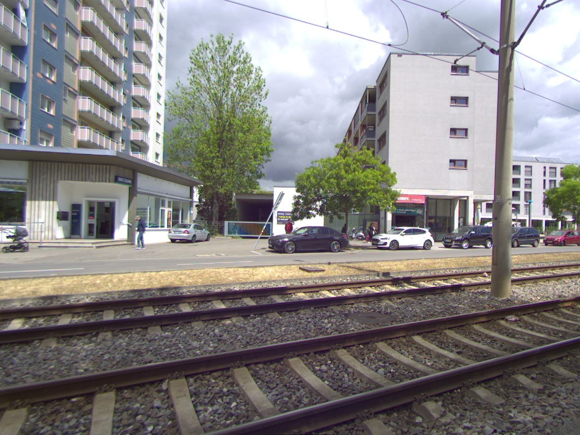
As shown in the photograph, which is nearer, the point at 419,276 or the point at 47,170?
the point at 419,276

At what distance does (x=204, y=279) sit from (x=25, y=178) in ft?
55.9

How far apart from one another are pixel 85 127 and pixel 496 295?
125 feet

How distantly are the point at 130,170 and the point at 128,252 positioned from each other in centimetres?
738

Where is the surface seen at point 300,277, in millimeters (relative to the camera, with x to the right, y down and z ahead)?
(283, 1513, 9312)

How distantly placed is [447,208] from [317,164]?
20901 mm

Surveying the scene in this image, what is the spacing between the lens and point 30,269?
10.6 m

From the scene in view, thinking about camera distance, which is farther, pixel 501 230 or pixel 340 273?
pixel 340 273

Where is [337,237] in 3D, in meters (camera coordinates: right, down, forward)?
(2.80, 1.11, 20.73)

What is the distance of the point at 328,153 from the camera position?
2235 cm

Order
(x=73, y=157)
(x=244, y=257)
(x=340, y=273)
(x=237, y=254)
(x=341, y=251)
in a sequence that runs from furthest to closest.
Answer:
(x=73, y=157) > (x=341, y=251) > (x=237, y=254) > (x=244, y=257) > (x=340, y=273)

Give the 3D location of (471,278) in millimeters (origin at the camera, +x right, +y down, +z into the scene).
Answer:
(4729, 1521, 9040)

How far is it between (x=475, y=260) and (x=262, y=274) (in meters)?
8.80

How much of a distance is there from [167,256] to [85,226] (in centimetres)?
983

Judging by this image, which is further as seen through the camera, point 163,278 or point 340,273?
point 340,273

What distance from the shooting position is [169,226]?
25.4 metres

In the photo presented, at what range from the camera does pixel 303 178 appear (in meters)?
21.5

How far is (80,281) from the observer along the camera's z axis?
793 centimetres

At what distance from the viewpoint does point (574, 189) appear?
33857 mm

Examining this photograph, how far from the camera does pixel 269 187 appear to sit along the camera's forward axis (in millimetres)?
40540

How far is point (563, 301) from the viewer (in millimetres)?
6985

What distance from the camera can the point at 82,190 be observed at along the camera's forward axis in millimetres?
21881

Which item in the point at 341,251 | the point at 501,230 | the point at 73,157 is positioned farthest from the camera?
the point at 73,157
